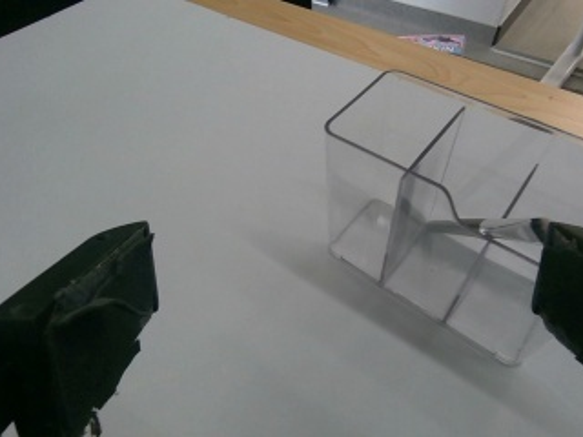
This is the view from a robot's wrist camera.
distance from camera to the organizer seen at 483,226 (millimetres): 154
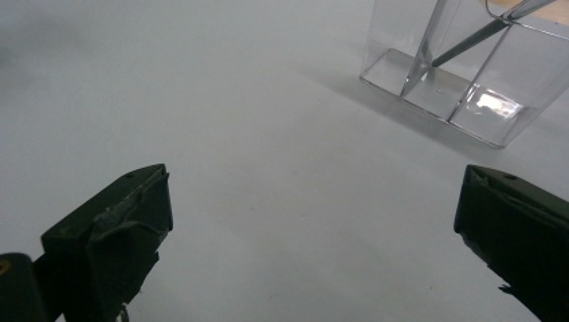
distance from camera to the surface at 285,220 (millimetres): 193
